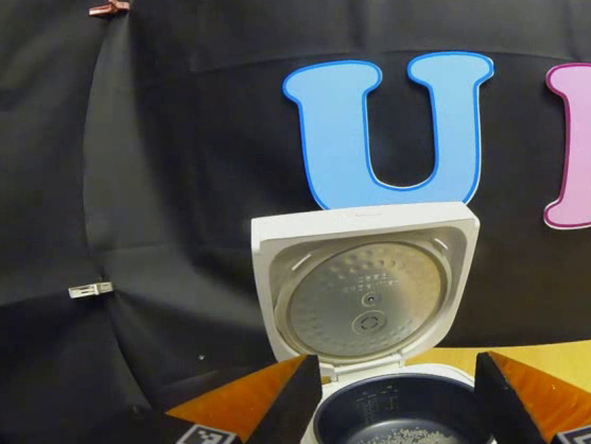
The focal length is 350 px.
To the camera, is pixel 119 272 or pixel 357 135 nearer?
pixel 357 135

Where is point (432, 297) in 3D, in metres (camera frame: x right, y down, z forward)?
(0.160, 0.107, 0.376)

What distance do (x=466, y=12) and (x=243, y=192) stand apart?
20.66 inches

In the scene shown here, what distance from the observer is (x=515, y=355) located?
55.4 centimetres

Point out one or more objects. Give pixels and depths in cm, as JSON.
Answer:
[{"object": "dark pot", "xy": [404, 443], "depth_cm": 35.1}]

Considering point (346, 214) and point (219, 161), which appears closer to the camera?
point (346, 214)

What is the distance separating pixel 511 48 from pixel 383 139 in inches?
10.39

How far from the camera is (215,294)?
2.497 feet

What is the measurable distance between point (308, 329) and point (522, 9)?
603 millimetres

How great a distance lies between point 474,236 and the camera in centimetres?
32.9

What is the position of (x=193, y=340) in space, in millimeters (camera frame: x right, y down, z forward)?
(-265, 318, 763)

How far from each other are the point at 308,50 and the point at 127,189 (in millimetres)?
502

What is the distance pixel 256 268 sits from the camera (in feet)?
0.997

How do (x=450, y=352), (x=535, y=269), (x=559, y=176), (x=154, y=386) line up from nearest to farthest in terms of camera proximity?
(x=559, y=176) → (x=535, y=269) → (x=450, y=352) → (x=154, y=386)

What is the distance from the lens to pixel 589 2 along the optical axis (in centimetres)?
27.3

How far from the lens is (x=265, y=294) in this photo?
0.320 m

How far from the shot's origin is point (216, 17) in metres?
0.554

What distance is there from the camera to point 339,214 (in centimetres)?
31.7
